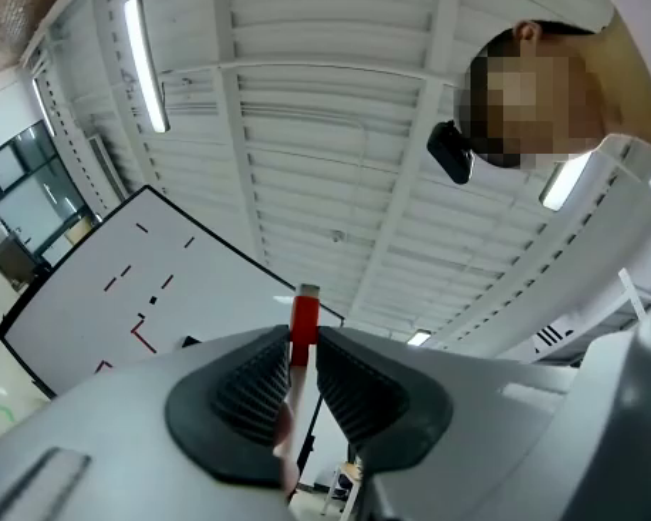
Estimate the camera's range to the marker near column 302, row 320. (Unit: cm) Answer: Around 11cm.
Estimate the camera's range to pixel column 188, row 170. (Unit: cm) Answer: Around 231cm.
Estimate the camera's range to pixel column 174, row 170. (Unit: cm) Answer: Around 237cm.
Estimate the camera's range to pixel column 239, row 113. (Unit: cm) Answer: Around 155cm.
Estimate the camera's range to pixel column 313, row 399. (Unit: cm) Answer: Around 90cm.
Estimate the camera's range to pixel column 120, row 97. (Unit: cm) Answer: Around 145cm.
